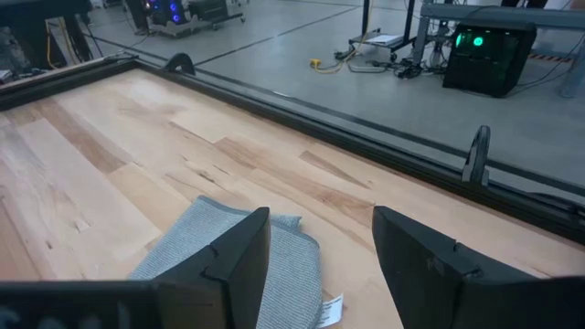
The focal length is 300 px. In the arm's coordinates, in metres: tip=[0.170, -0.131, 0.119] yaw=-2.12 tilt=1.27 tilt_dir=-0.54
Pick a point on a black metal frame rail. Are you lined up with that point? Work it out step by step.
Black metal frame rail: at (559, 217)
Spot straight below the gripper: below the picture
Error right in the picture ≈ 0.224 m
Error up in the picture ≈ 0.105 m
Picture right, in the arm's axes = (cos(yaw), sin(yaw)) = (cos(-2.12), sin(-2.12)) = (-0.522, -0.853)
Picture up, in the arm's axes = (-sin(yaw), cos(yaw)) = (0.853, -0.522)
Move = error right × picture right + error up × picture up = 0.224 × (-0.522, -0.853) + 0.105 × (0.853, -0.522) = (-0.027, -0.246) m
New position = tip + move = (0.170, -0.131) + (-0.027, -0.246) = (0.143, -0.377) m
Length of the move = √((-0.027)² + (-0.246)²) = 0.247 m
Lined up (within 0.02 m)? 0.247 ≥ 0.02, so no
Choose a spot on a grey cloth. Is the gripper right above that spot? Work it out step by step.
Grey cloth: at (291, 298)
Spot straight below the gripper: below the picture
Error right in the picture ≈ -0.016 m
Error up in the picture ≈ 0.041 m
Picture right, in the arm's axes = (cos(yaw), sin(yaw)) = (cos(-2.12), sin(-2.12)) = (-0.522, -0.853)
Picture up, in the arm's axes = (-sin(yaw), cos(yaw)) = (0.853, -0.522)
Move = error right × picture right + error up × picture up = -0.016 × (-0.522, -0.853) + 0.041 × (0.853, -0.522) = (0.043, -0.008) m
New position = tip + move = (0.170, -0.131) + (0.043, -0.008) = (0.213, -0.139) m
Length of the move = √(0.043² + (-0.008)²) = 0.044 m
Lined up (within 0.02 m)? 0.044 ≥ 0.02, so no
